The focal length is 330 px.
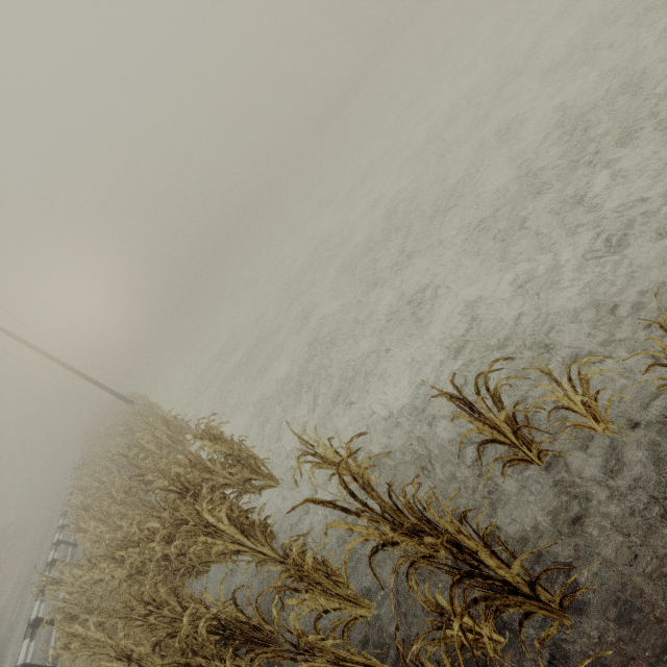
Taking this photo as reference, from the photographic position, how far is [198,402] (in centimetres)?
1507

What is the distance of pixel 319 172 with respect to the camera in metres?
32.0

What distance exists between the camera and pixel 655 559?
2488 mm

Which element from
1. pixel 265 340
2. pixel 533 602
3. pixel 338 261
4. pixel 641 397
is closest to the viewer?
pixel 533 602

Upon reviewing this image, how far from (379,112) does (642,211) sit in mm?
27011

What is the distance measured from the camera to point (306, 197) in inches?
1142

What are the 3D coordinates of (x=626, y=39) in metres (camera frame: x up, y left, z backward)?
(5.93, -5.91, -6.71)

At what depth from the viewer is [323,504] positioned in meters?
2.78

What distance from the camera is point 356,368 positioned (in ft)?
23.2

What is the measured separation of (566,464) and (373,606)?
8.72ft

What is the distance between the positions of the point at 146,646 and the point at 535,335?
672 cm

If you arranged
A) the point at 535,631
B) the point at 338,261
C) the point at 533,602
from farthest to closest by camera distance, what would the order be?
the point at 338,261 > the point at 535,631 > the point at 533,602

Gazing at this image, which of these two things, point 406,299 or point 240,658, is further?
point 406,299

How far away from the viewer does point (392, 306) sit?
7.47m

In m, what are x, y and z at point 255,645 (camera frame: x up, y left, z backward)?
(-3.88, 0.96, -4.14)

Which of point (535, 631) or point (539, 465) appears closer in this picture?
point (535, 631)

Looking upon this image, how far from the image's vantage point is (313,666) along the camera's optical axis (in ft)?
9.80

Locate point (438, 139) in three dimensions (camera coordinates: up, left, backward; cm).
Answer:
(685, -369, -1175)

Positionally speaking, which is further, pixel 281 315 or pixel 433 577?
pixel 281 315

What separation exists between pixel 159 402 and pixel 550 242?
25.2 meters

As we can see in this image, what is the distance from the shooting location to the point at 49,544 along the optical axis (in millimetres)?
19859

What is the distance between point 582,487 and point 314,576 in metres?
2.77
